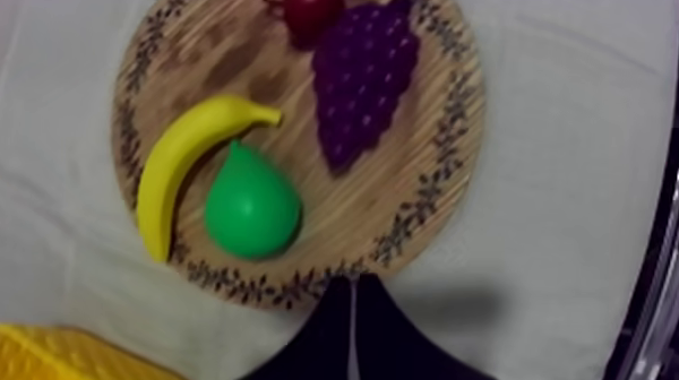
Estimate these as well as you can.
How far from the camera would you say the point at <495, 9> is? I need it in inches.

Depth: 12.5 in.

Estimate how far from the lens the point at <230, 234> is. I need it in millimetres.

Looks like 296 mm.

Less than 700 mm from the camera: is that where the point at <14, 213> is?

yes

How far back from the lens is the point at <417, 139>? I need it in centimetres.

I'd estimate 32.4 cm.

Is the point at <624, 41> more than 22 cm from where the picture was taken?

yes

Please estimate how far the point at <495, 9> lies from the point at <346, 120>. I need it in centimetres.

Close to 15.9 cm.

